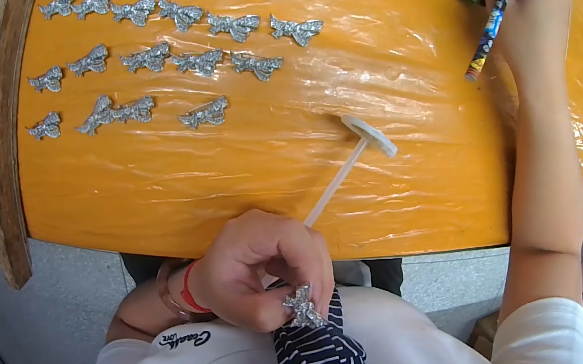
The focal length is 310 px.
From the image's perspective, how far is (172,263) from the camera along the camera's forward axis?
0.806 feet

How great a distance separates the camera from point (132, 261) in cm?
44.1

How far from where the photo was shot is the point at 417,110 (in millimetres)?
208

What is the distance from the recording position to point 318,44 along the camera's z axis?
0.595 ft

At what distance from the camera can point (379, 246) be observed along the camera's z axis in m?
0.241

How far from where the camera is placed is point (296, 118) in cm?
19.7

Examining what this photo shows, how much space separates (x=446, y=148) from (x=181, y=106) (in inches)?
7.88

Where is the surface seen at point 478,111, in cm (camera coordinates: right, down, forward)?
(15.5, -6.0, 21.6)

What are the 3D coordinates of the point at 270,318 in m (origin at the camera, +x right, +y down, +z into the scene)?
(-0.011, 0.065, 0.136)

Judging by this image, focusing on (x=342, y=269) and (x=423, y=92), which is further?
(x=342, y=269)

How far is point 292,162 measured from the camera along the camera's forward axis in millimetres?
206

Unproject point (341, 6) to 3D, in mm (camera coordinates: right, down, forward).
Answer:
(30, -116, 176)

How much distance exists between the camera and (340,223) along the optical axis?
22.8cm

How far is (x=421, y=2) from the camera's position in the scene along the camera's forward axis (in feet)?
0.590

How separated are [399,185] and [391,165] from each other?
0.019m

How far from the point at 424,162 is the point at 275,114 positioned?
4.78 inches

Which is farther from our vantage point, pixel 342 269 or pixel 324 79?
pixel 342 269

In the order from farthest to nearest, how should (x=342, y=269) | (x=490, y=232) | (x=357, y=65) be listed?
(x=342, y=269) > (x=490, y=232) > (x=357, y=65)

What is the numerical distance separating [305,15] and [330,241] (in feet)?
0.541

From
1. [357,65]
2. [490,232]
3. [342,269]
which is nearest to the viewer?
[357,65]

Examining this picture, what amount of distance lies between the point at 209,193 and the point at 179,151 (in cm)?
3.5

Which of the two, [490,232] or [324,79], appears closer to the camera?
[324,79]

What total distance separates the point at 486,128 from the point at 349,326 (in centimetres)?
20.0
